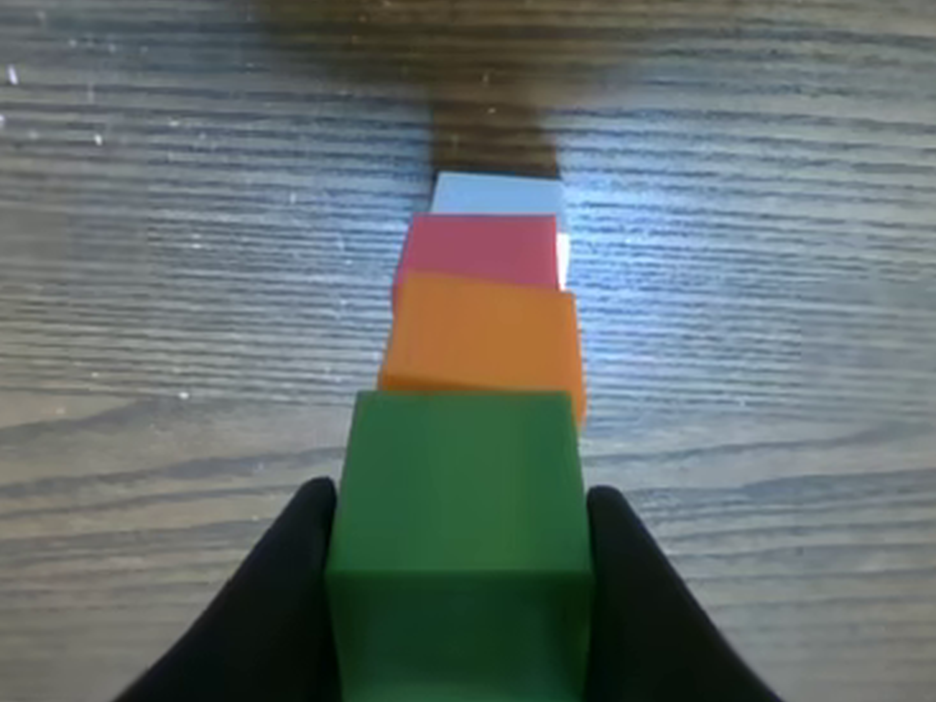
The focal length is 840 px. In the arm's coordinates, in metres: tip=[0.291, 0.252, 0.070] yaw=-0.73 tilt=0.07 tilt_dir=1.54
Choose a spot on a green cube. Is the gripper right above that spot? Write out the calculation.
Green cube: at (460, 562)
Spot straight below the gripper: (473, 518)
Offset right in the image ≈ 0.000 m
Offset up in the image ≈ 0.011 m, ignoring height (the point only appears below the landing spot because of the viewpoint)
Image right, in the arm's axes = (cos(yaw), sin(yaw)) = (cos(-0.73), sin(-0.73)) = (0.745, -0.667)
Image up, in the arm's axes = (-sin(yaw), cos(yaw)) = (0.667, 0.745)
Move = offset right × image right + offset up × image up = 0.000 × (0.745, -0.667) + 0.011 × (0.667, 0.745) = (0.007, 0.008) m
Goal = tip + move = (0.291, 0.252) + (0.007, 0.008) = (0.298, 0.260) m
Distance to move = √(0.007² + 0.008²) = 0.011 m
Lined up (within 0.02 m)? 0.011 < 0.02, so yes
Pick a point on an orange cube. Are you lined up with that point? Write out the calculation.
Orange cube: at (483, 338)
Spot straight below the gripper: (473, 518)
Offset right in the image ≈ 0.000 m
Offset up in the image ≈ 0.012 m
Image right, in the arm's axes = (cos(yaw), sin(yaw)) = (cos(-0.73), sin(-0.73)) = (0.745, -0.667)
Image up, in the arm's axes = (-sin(yaw), cos(yaw)) = (0.667, 0.745)
Move = offset right × image right + offset up × image up = 0.000 × (0.745, -0.667) + 0.012 × (0.667, 0.745) = (0.008, 0.009) m
Goal = tip + move = (0.291, 0.252) + (0.008, 0.009) = (0.299, 0.261) m
Distance to move = √(0.008² + 0.009²) = 0.012 m
Lined up (within 0.02 m)? 0.012 < 0.02, so yes
